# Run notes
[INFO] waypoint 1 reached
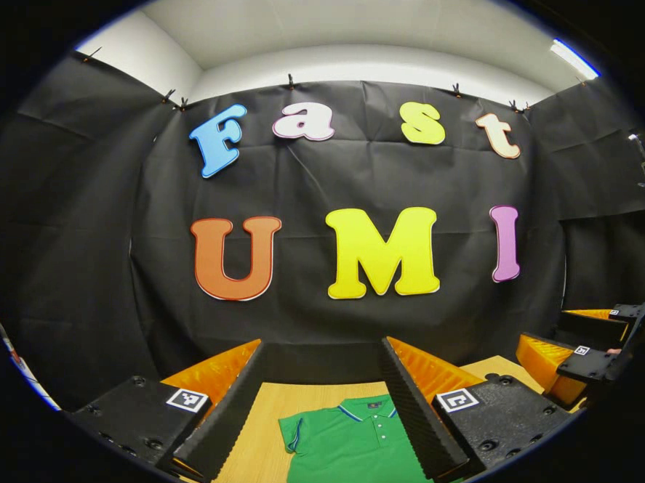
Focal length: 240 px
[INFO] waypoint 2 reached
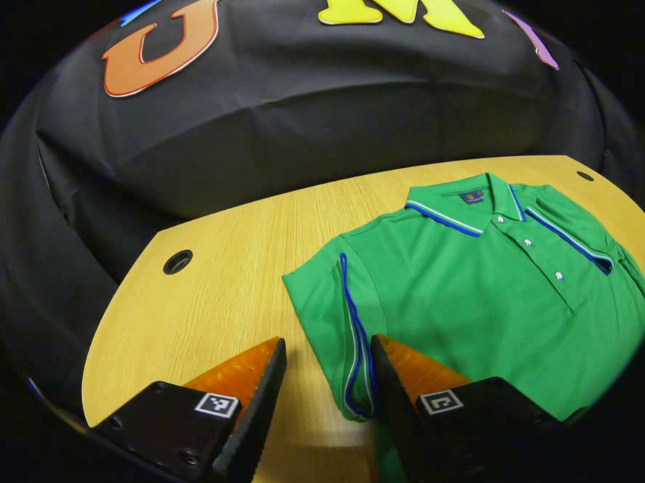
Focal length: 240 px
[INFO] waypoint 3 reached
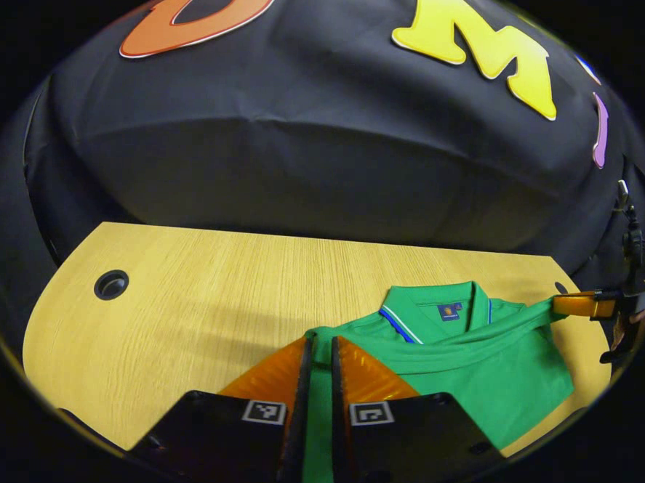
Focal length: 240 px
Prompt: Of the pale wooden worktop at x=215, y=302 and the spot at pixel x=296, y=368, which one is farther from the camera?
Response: pale wooden worktop at x=215, y=302

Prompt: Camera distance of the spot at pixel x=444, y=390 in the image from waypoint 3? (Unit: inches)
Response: 6.0

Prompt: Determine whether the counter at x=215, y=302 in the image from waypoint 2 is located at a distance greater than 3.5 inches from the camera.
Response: yes

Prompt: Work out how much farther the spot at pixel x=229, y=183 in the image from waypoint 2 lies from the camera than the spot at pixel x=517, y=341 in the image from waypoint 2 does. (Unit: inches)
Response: 11.0

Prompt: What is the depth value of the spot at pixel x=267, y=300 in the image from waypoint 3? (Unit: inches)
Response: 9.2

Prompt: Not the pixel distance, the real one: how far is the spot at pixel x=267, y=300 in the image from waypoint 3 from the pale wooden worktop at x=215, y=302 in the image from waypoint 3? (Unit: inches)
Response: 2.2

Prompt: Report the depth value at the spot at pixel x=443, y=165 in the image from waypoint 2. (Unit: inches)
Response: 14.2

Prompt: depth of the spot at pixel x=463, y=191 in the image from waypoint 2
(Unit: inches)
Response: 10.3

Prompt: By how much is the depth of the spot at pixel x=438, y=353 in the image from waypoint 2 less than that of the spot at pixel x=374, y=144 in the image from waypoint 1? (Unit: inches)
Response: 17.6

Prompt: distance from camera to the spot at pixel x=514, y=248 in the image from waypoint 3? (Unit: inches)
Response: 15.9

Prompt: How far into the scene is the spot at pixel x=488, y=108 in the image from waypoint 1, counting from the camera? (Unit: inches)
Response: 21.6

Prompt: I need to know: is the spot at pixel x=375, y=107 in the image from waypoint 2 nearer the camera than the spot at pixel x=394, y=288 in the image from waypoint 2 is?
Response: no

